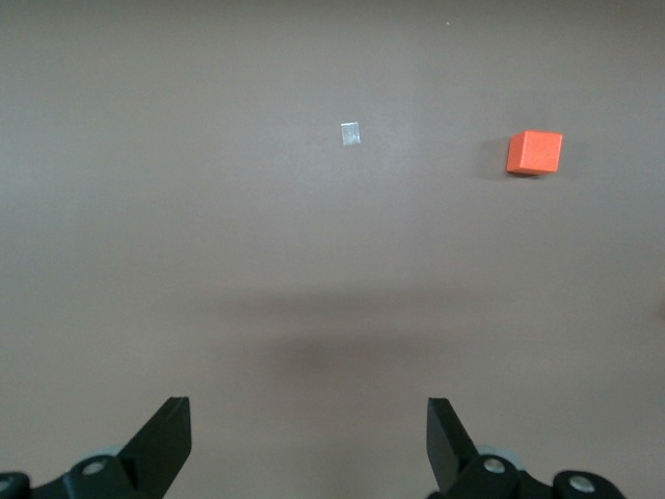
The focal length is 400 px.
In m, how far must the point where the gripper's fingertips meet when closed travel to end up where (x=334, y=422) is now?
0.502

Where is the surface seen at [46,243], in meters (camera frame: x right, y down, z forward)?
(-0.434, -0.015, 0.598)

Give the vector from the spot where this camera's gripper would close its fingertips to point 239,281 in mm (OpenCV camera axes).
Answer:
(-132, -22, 433)

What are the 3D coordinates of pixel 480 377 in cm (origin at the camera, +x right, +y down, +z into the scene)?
(22.0, 18.8, 60.9)

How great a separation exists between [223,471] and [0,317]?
1.382 feet

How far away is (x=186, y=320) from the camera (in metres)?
0.609

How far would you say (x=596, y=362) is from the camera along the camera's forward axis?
0.601m

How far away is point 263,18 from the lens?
54.6 cm

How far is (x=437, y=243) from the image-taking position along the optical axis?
58.3 centimetres

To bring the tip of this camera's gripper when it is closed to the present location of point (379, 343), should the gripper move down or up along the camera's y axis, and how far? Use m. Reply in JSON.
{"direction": "down", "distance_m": 0.072}

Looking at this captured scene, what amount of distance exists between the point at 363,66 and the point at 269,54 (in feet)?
0.426

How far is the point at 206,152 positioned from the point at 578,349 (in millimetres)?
620

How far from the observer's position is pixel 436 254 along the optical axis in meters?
0.585

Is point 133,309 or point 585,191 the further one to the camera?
point 133,309

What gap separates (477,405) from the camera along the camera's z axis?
616mm

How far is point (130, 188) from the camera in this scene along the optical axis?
0.583 meters

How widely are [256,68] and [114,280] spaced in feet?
1.227

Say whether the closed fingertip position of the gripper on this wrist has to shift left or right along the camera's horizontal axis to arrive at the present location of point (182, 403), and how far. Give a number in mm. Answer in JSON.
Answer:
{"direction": "left", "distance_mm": 43}

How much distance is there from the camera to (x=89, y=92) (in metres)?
0.566

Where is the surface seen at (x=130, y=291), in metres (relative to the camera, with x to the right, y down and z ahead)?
(-0.310, 0.057, 0.605)

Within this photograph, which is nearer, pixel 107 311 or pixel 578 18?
pixel 578 18

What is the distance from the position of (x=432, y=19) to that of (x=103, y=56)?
459 millimetres

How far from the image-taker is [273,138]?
56.8 centimetres

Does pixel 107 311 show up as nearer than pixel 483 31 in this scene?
No

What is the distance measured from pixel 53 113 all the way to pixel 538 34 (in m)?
0.686
